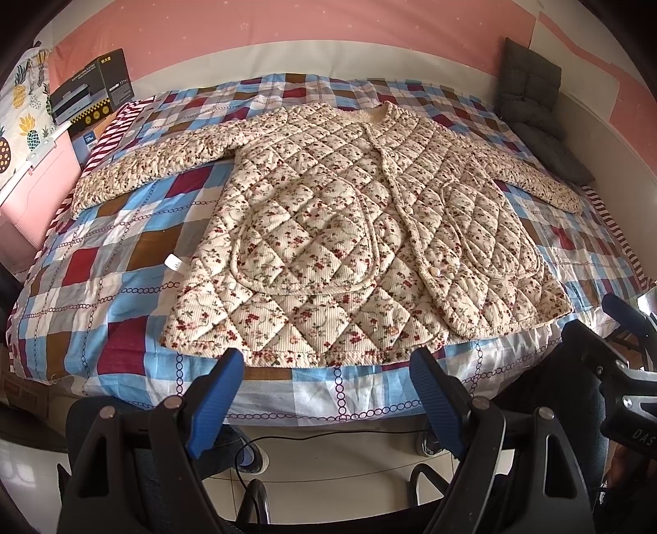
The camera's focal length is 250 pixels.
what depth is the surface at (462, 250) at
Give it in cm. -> 28.8 centimetres from the camera.
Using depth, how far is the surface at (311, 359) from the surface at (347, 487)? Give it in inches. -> roughly 20.2 inches
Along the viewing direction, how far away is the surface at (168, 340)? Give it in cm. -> It's roughly 18.5 centimetres from the lens.
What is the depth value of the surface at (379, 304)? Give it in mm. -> That's 237 millimetres.
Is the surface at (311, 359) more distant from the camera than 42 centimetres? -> no
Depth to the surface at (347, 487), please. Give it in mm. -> Maybe 472 millimetres.
